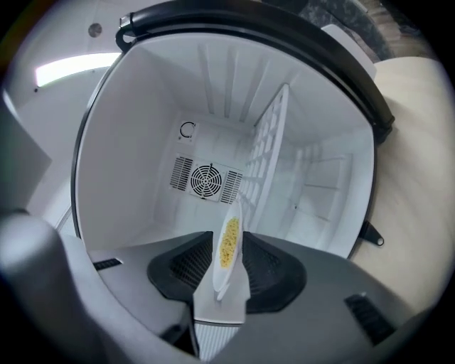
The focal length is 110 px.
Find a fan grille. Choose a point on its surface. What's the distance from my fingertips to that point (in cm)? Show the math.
Where the fingertips would meet: at (220, 232), depth ~ 10.7 cm
Fan grille: at (206, 177), depth ~ 27.7 cm
Forward = object depth - fingertip depth = 27.7 - 10.7 = 17.0 cm
Right of the fingertips ~ -4.8 cm
Down from the fingertips ~ -6.4 cm
Distance = sqrt(forward**2 + right**2 + down**2) = sqrt(17.0**2 + (-4.8)**2 + (-6.4)**2) = 18.8 cm
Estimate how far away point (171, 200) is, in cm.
28.3
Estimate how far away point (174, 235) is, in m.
0.273
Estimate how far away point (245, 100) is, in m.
0.176
